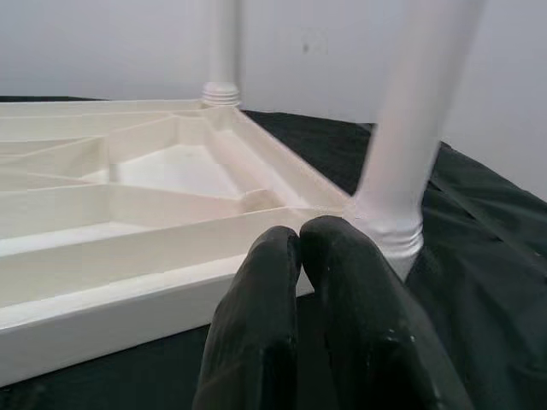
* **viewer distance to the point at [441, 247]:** 25 centimeters.
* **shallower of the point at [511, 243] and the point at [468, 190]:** The point at [511, 243].
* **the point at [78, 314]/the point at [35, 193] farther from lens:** The point at [35, 193].
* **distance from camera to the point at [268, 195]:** 25 centimeters.
